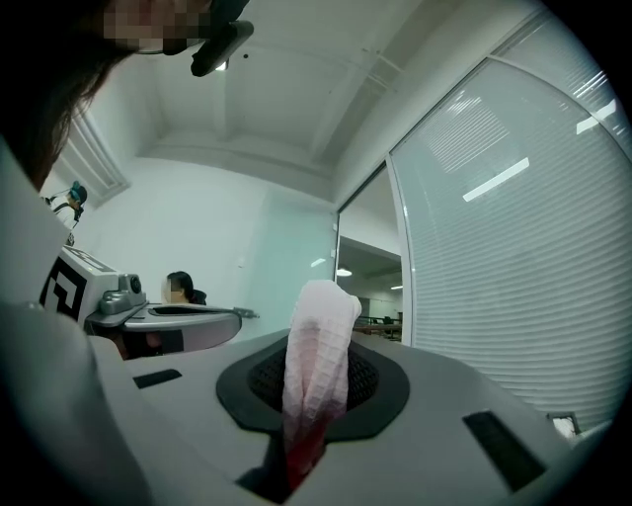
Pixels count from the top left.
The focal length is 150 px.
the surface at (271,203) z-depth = 5.3 feet
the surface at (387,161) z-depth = 3.5 feet
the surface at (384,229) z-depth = 8.1 feet
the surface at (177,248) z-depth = 3.8 feet
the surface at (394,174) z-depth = 3.2 feet
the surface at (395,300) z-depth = 11.9 feet
